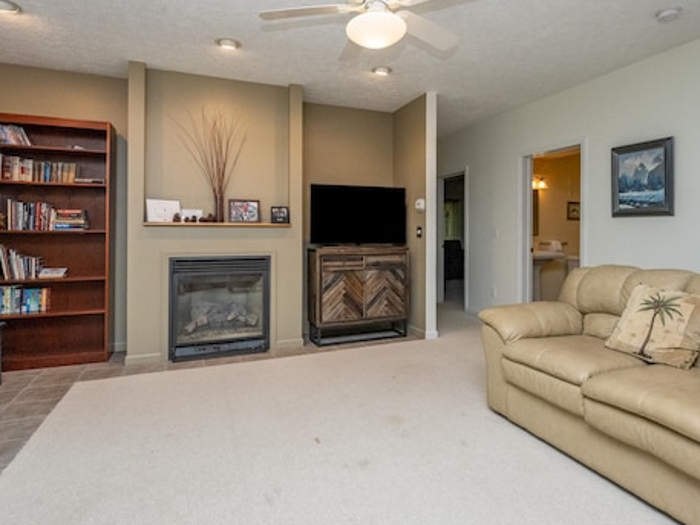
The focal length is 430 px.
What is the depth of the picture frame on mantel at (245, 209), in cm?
437.7
